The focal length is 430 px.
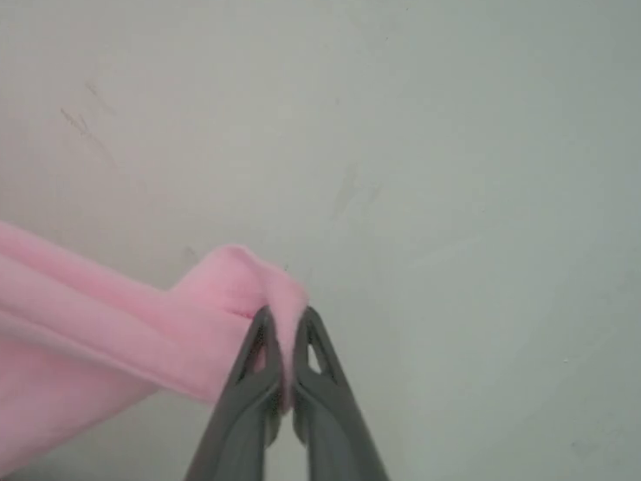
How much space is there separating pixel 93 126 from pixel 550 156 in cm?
26.5

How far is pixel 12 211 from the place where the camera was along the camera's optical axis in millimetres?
295

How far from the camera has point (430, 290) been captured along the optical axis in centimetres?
28.3

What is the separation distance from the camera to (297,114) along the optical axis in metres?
0.25

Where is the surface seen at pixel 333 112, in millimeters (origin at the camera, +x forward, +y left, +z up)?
(246, -7, 70)

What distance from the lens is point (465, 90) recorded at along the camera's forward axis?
0.774 feet

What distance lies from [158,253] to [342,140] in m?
0.15

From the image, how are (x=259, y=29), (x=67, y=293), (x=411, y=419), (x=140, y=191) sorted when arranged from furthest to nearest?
(x=411, y=419) > (x=140, y=191) > (x=259, y=29) > (x=67, y=293)

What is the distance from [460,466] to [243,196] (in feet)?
0.94

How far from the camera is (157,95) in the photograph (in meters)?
0.25

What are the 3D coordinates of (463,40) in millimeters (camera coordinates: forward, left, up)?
(227, -70, 97)

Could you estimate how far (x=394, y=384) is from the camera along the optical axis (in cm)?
31.9

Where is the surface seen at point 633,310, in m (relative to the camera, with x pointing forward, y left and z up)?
(0.274, -0.197, -0.044)

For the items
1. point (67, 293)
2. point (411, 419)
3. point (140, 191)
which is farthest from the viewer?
point (411, 419)

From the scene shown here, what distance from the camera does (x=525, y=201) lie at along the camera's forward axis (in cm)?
25.5

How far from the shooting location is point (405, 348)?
0.30m

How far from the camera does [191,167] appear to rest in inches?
10.55

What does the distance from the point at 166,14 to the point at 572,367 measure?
1.096 feet

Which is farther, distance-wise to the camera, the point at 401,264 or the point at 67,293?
the point at 401,264

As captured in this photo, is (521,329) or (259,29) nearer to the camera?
(259,29)

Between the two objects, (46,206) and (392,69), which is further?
(46,206)

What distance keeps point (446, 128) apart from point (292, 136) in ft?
0.28

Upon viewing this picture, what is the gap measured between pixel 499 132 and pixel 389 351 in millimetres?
158
